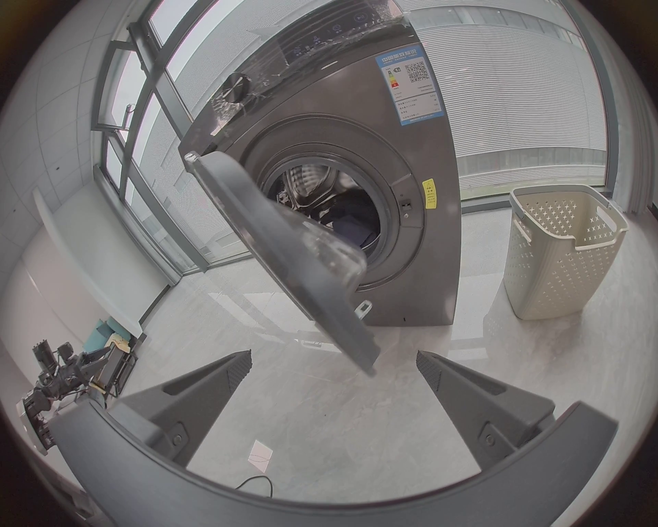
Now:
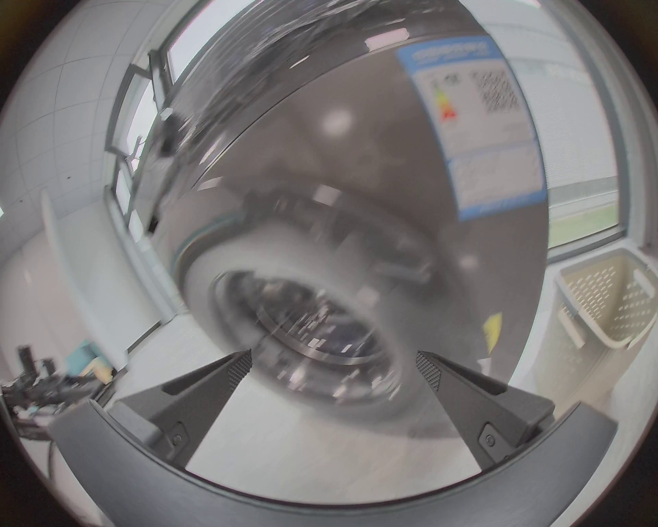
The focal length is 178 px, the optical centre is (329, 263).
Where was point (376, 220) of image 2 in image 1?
[365, 129]
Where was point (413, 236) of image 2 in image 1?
[382, 135]
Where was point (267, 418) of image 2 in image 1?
[286, 328]
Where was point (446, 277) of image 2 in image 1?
[401, 155]
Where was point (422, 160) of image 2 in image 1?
[383, 103]
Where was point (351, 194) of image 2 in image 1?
[354, 118]
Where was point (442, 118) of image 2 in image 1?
[392, 86]
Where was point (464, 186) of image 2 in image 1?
[402, 112]
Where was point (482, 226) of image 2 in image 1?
[413, 129]
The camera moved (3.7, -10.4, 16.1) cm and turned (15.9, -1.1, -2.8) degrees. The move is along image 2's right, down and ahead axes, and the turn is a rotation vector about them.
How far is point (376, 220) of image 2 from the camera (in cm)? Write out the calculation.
In image 1: (365, 129)
Lens distortion: too large to triangulate
Depth by eye ≈ 12.0 cm
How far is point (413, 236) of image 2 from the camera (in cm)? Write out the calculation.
In image 1: (382, 135)
Lens distortion: too large to triangulate
Depth by eye ≈ 11.5 cm
